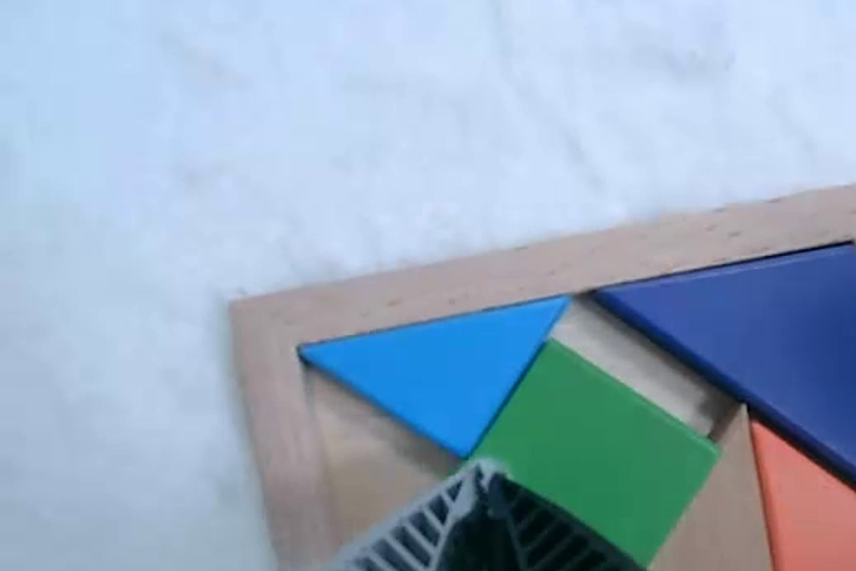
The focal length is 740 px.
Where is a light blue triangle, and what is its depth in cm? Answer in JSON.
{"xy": [437, 370], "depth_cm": 12.9}
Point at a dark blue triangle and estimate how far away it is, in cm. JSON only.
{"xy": [767, 337], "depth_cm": 13.4}
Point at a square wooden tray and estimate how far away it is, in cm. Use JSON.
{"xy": [266, 444], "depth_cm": 13.0}
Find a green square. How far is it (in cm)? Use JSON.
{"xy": [602, 448], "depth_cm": 12.9}
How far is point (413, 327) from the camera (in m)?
0.13
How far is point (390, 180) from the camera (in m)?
0.14
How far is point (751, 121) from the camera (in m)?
0.14
